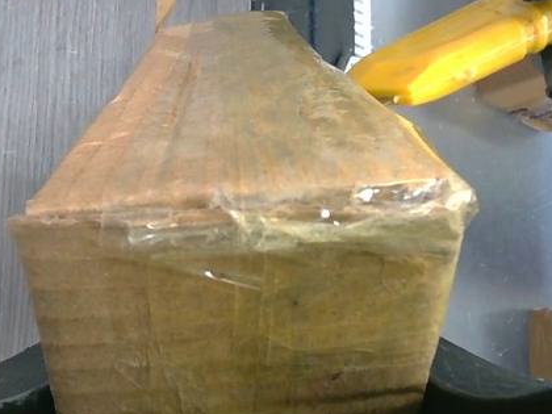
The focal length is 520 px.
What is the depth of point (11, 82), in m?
0.289
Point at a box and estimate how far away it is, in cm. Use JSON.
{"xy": [238, 247], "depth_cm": 6.3}
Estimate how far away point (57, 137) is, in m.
0.301
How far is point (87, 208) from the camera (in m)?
0.061
